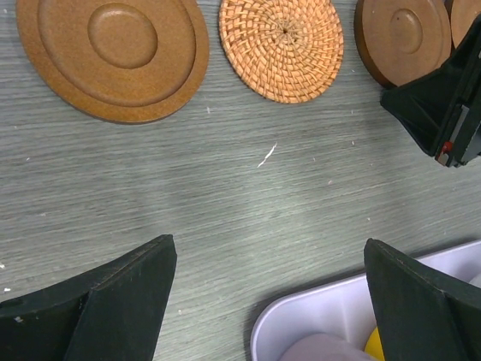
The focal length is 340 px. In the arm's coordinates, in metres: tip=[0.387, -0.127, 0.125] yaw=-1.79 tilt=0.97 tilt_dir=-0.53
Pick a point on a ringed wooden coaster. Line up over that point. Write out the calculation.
Ringed wooden coaster: pixel (126, 60)
Going straight down, the gripper lands at: (211, 231)
Gap right in the picture ≈ -0.061 m
Gap up in the picture ≈ 0.111 m
Picture right, in the arm's axes = (cos(yaw), sin(yaw)) = (cos(-1.79), sin(-1.79)) = (-0.217, -0.976)
Picture up, in the arm's axes = (-sin(yaw), cos(yaw)) = (0.976, -0.217)
Move = gap right × picture right + gap up × picture up = -0.061 × (-0.217, -0.976) + 0.111 × (0.976, -0.217) = (0.122, 0.035) m
Target = tip + move = (0.387, -0.127) + (0.122, 0.035) = (0.509, -0.092) m
Length of the move = √(0.122² + 0.035²) = 0.127 m
Already lined up (within 0.02 m)? 0.127 ≥ 0.02, so no
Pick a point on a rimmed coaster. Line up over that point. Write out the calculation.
Rimmed coaster: pixel (402, 34)
Going straight down, the gripper lands at: (211, 231)
Gap right in the picture ≈ 0.170 m
Gap up in the picture ≈ 0.180 m
Picture right, in the arm's axes = (cos(yaw), sin(yaw)) = (cos(-1.79), sin(-1.79)) = (-0.217, -0.976)
Picture up, in the arm's axes = (-sin(yaw), cos(yaw)) = (0.976, -0.217)
Move = gap right × picture right + gap up × picture up = 0.170 × (-0.217, -0.976) + 0.180 × (0.976, -0.217) = (0.139, -0.205) m
Target = tip + move = (0.387, -0.127) + (0.139, -0.205) = (0.526, -0.332) m
Length of the move = √(0.139² + (-0.205)²) = 0.248 m
Already lined up (within 0.02 m)? 0.248 ≥ 0.02, so no
